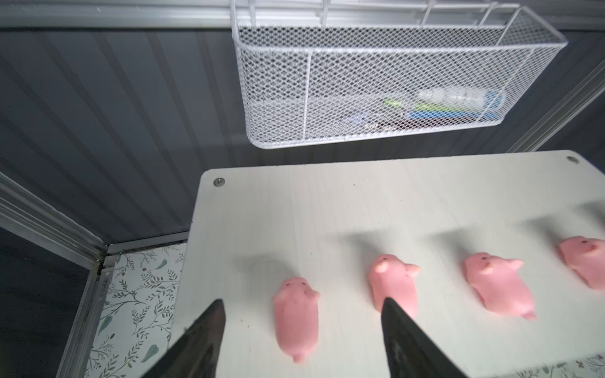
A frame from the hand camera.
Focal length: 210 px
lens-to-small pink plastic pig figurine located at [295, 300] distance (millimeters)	144
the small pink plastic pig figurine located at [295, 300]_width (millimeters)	29
